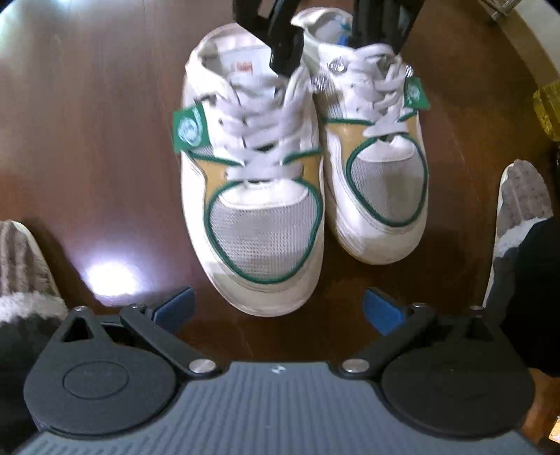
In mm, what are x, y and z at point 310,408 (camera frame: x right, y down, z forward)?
(7, 40, 47)

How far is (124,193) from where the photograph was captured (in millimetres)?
216

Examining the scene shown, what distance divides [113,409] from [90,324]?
0.136 feet

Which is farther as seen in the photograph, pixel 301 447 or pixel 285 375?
pixel 285 375

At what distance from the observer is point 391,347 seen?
66 millimetres

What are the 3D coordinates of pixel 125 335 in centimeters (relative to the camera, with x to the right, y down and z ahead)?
(-5.7, 4.0, 7.9)

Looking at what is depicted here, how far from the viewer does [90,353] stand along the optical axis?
0.174ft

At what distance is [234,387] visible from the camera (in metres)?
0.054

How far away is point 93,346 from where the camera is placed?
56mm

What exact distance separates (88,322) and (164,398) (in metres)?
0.046

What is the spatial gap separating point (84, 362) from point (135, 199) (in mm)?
197

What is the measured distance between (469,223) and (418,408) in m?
0.299

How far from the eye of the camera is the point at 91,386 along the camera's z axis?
0.137 ft

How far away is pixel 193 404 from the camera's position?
47 mm

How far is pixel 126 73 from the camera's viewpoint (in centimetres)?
21.9

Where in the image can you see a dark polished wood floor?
(88, 122)

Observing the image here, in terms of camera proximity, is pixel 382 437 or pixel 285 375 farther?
pixel 285 375
